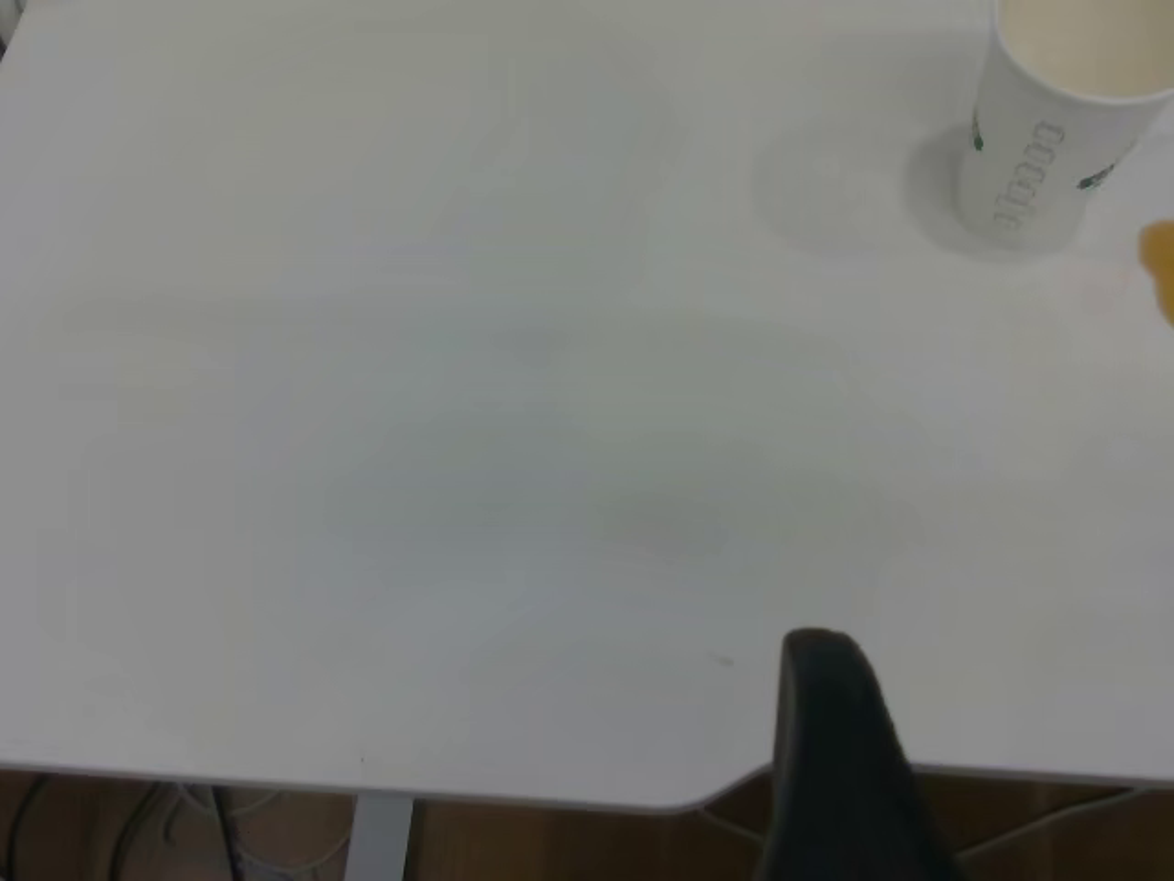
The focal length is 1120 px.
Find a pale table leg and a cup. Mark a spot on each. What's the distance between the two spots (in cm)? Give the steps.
Pale table leg: at (376, 854), depth ≈ 119.3 cm
Cup: at (1077, 74), depth ≈ 50.6 cm
Gap in the image plane ≈ 74.2 cm
Depth gap = 119.3 - 50.6 = 68.7 cm
Total distance = sqrt(gap in the image plane^2 + depth gap^2) = sqrt(74.2^2 + 68.7^2) = 101.1 cm
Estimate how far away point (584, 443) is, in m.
0.509
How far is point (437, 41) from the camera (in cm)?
61.9
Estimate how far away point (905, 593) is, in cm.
47.5
